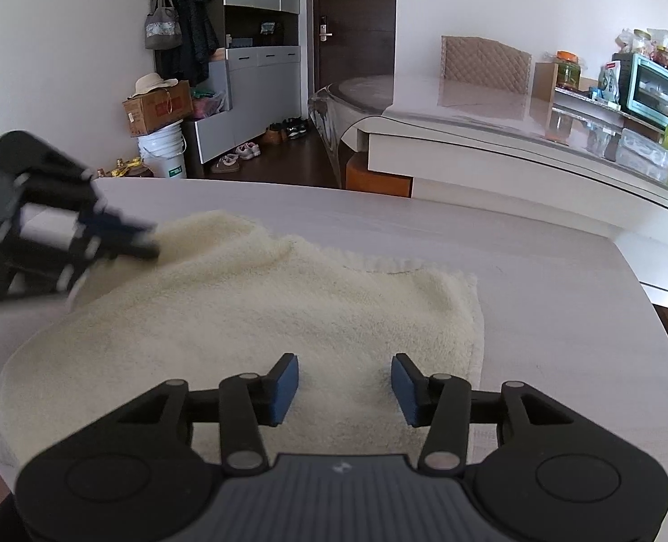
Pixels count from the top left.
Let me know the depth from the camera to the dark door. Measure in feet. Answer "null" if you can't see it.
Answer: 8.8 ft
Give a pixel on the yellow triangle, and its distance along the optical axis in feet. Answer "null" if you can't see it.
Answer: null
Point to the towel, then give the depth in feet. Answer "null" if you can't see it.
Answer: column 297, row 314, 0.6 ft
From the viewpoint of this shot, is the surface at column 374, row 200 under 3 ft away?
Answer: yes
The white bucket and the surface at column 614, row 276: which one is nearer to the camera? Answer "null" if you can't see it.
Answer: the surface at column 614, row 276
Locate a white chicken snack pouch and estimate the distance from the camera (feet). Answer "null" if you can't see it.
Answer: null
